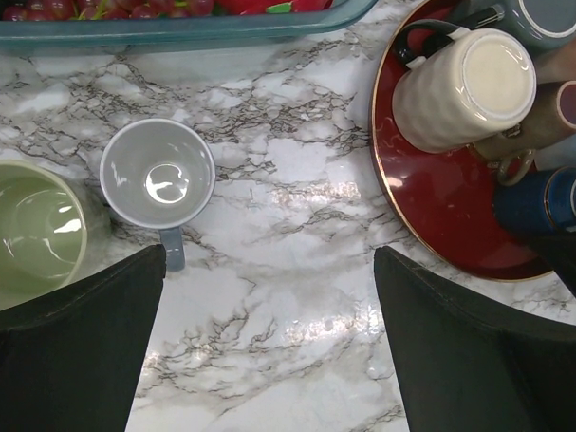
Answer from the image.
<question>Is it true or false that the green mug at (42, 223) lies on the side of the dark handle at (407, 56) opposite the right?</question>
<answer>true</answer>
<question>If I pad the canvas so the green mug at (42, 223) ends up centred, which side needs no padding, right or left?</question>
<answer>right</answer>
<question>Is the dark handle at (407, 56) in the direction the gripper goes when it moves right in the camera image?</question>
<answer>yes</answer>
